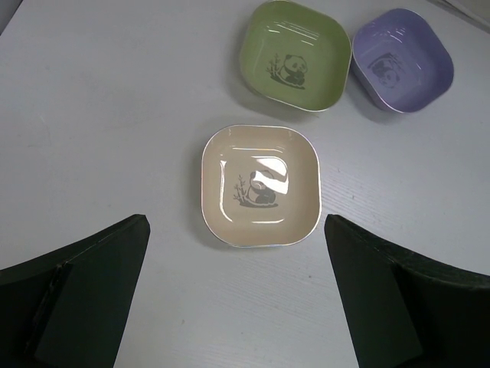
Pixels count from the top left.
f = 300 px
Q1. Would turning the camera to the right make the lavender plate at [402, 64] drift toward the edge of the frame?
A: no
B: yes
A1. A

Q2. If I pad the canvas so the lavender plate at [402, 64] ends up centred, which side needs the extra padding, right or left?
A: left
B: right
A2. B

